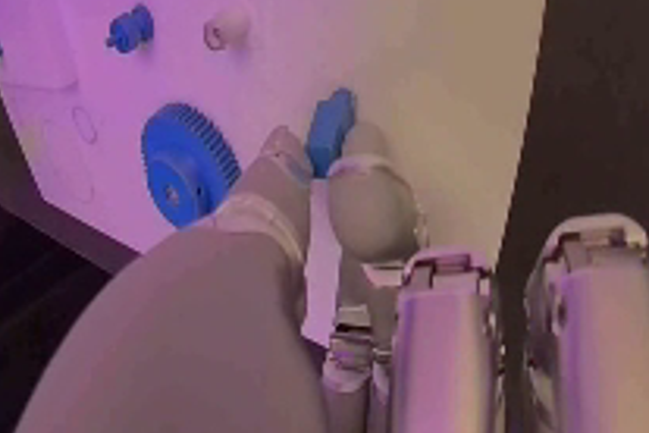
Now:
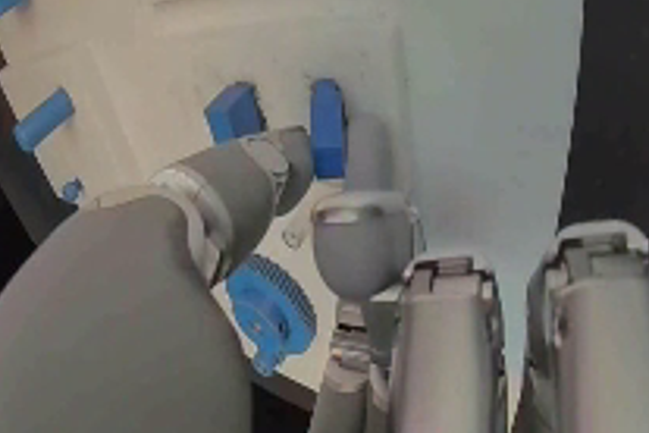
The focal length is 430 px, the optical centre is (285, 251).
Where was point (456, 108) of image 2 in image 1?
out of view
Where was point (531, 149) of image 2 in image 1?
out of view
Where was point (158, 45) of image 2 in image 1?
out of view
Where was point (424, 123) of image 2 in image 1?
out of view
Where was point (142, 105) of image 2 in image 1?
out of view
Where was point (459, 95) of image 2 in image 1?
out of view
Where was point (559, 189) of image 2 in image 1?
out of view
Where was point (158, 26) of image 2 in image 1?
out of view
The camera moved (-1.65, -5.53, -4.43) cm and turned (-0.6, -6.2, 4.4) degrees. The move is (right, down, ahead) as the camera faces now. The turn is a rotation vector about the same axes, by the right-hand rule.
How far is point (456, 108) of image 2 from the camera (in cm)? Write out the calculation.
In image 1: out of view, so can't triangulate
Depth ≈ 12.3 cm
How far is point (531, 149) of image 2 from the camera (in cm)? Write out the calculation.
In image 1: out of view, so can't triangulate
Depth ≈ 11.6 cm
